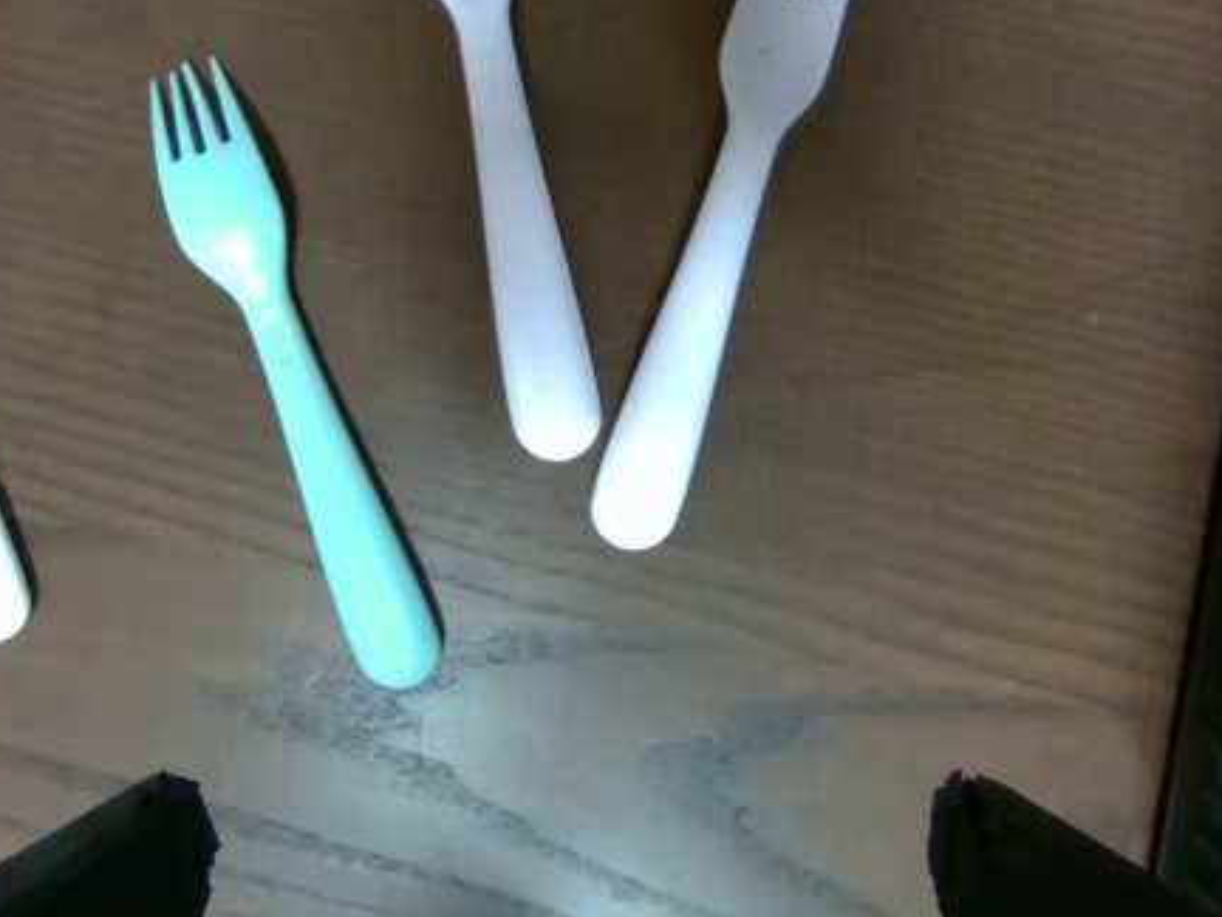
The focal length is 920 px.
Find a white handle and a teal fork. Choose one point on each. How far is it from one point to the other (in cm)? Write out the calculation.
White handle: at (652, 454), depth: about 22.7 cm
Teal fork: at (224, 208), depth: about 21.2 cm
Offset across the image: about 11.5 cm
Depth offset = 22.7 - 21.2 = 1.5 cm
Distance = sqrt(offset across the image^2 + depth offset^2) = sqrt(11.5^2 + 1.5^2) = 11.6 cm
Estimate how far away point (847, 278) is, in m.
0.227
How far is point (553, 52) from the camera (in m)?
0.218
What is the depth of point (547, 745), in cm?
24.4
